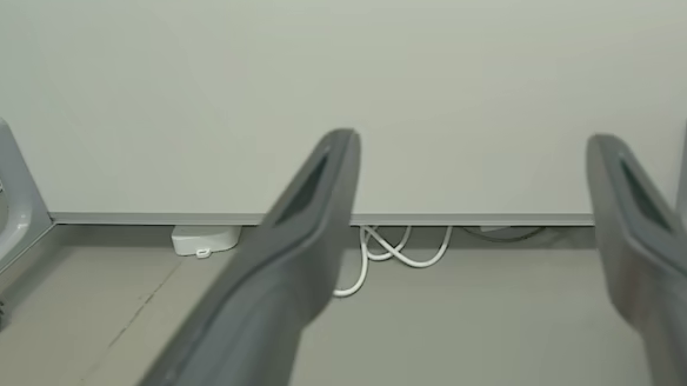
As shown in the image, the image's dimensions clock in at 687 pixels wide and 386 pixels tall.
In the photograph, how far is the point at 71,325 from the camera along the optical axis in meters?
0.90

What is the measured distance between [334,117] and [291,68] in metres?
0.08

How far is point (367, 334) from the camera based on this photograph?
0.78m

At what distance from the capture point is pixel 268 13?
70.8 cm

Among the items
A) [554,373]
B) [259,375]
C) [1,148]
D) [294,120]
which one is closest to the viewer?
[259,375]

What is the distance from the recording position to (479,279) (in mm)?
811

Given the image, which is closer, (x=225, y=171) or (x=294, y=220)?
(x=294, y=220)

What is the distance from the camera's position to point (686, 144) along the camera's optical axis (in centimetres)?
65.9

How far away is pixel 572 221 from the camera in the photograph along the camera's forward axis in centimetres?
77.1

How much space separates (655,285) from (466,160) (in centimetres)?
69.8

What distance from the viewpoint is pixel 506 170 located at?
2.455 ft

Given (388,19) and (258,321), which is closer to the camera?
(258,321)

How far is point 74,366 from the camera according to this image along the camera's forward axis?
0.83m

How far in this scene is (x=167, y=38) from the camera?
76.4 cm

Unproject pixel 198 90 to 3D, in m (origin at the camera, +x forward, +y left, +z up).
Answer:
(0.796, 0.184, 0.135)

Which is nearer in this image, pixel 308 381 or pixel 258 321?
pixel 258 321

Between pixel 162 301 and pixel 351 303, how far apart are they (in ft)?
0.88

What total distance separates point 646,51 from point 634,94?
5.8cm

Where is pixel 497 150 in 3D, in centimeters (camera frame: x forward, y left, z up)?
(73.5, -19.8, 5.4)

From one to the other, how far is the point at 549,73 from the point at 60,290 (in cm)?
77.2

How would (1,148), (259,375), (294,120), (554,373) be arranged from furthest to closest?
1. (1,148)
2. (294,120)
3. (554,373)
4. (259,375)

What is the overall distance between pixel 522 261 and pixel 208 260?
477 mm

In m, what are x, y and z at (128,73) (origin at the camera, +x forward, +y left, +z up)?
(0.809, 0.272, 0.157)
